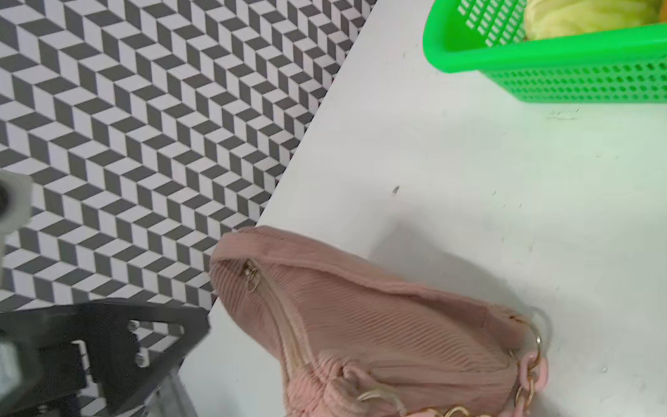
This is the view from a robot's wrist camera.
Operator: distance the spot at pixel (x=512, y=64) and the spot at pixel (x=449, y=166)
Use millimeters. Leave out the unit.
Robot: 143
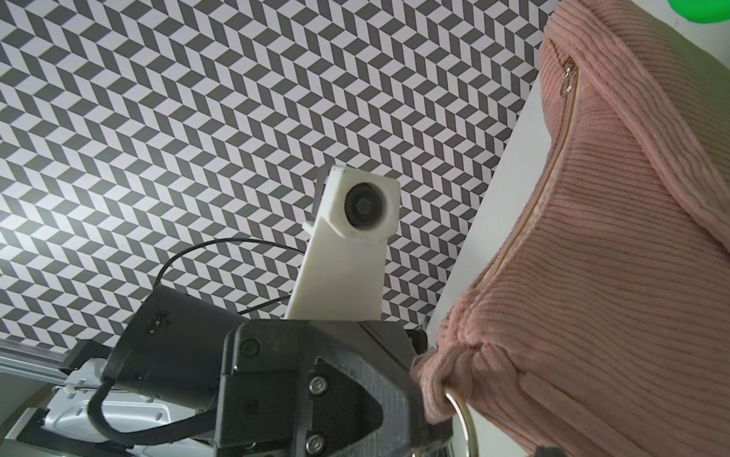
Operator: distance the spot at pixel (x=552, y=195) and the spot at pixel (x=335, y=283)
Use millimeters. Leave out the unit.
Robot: 104
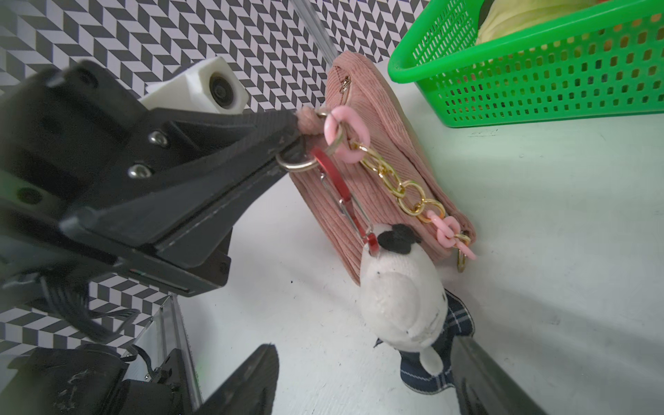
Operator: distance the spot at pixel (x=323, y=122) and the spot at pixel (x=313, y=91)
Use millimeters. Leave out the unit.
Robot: 651
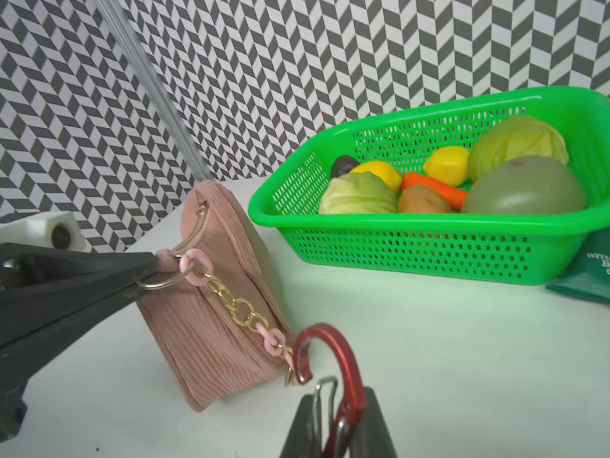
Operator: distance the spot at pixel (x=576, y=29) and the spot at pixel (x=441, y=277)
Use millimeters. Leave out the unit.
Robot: 363
